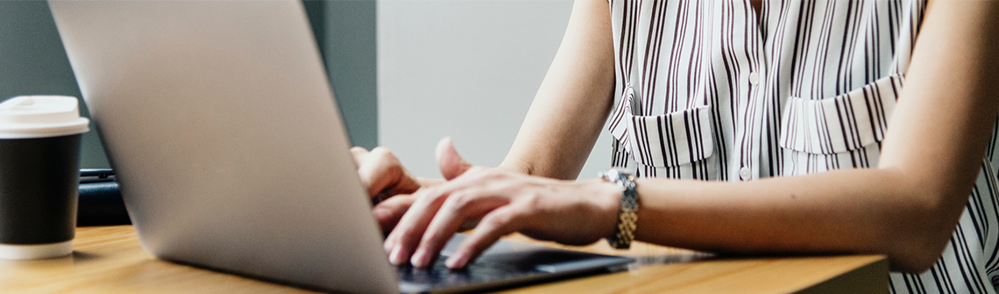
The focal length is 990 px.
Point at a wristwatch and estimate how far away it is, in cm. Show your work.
Pixel: (625, 209)
Endpoints: (622, 170), (626, 248)
Apparent span = √((626 − 622)² + (248 − 170)²) = 78 px
Physical span ≈ 6.0 cm
Depth = focal length × physical span / apparent span = 990 × 6.0 / 78 = 76.2 cm
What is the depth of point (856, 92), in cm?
103.7
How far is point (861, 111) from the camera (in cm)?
104.0
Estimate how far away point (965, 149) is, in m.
0.86
